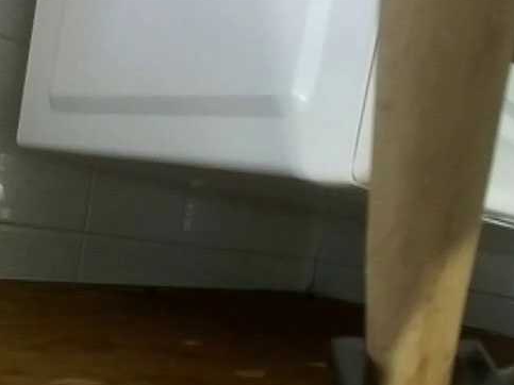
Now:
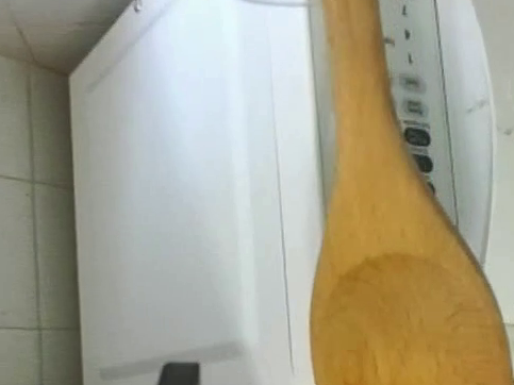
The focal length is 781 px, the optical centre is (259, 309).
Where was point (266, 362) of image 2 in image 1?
[312, 132]
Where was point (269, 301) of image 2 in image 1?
[344, 55]
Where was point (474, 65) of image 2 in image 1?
out of view
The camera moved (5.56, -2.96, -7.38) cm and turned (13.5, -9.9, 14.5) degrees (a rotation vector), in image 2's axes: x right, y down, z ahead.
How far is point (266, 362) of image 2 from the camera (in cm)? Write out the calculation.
Same point in image 1: (312, 132)
Lens distortion: small
Corrected for the turn = (312, 132) rotated by (-13.5, 9.9, -14.5) degrees = (423, 291)
Disparity in x = 423 - 266 = 157 px
Pixels from centre = 423 - 259 = 164 px
Depth = (focal length * move right - pixels from centre * move ahead) / disparity = (781 * 5.56 - 164 * (-7.38)) / 157 = (4342.36 - (-1210.32)) / 157 = 5552.68 / 157 = 35.4 cm
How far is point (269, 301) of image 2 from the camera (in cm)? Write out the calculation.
Same point in image 1: (344, 55)
Lens distortion: small
Corrected for the turn = (344, 55) rotated by (-13.5, 9.9, -14.5) degrees = (433, 212)
Disparity in x = 433 - 269 = 164 px
Pixels from centre = 433 - 259 = 174 px
Depth = (focal length * move right - pixels from centre * move ahead) / disparity = (781 * 5.56 - 174 * (-7.38)) / 164 = (4342.36 - (-1284.12)) / 164 = 5626.48 / 164 = 34.3 cm
